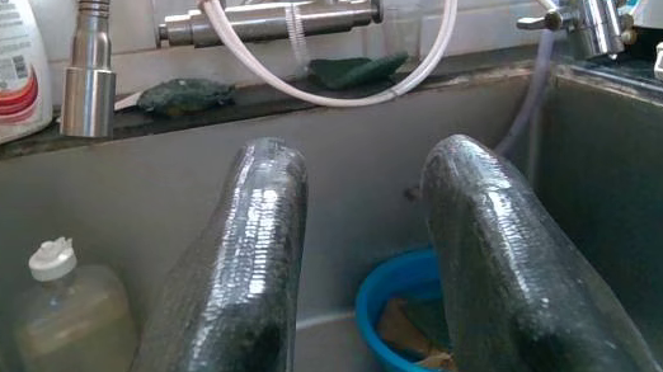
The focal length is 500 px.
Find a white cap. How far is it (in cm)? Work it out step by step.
Pixel: (53, 262)
Opposite edges: (30, 266), (74, 254)
Span in pixels = √((74 - 30)² + (266 - 254)²) = 46 px
Actual span ≈ 3.0 cm
Depth = focal length × actual span / span in pixels = 500 × 3.0 / 46 = 32.6 cm
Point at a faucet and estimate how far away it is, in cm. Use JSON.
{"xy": [593, 22], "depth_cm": 29.5}
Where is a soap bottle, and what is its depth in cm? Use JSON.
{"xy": [76, 339], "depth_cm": 34.5}
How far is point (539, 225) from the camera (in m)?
0.068
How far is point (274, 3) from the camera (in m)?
0.400
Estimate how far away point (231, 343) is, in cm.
5.5
